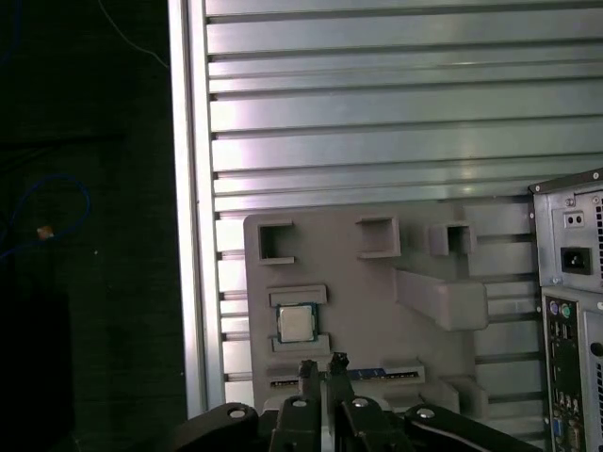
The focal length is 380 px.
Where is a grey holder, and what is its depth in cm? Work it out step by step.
Location: (455, 305)
Edge pixels: (437, 324), (444, 281)
Span in pixels = sqrt((444 - 437)^2 + (324 - 281)^2) = 44 px
Physical span: about 2.8 cm
Depth = focal length * physical span / span in pixels = 380 * 2.8 / 44 = 24.2 cm
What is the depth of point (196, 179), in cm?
37.8
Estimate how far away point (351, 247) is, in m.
0.37
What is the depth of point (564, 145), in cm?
38.0
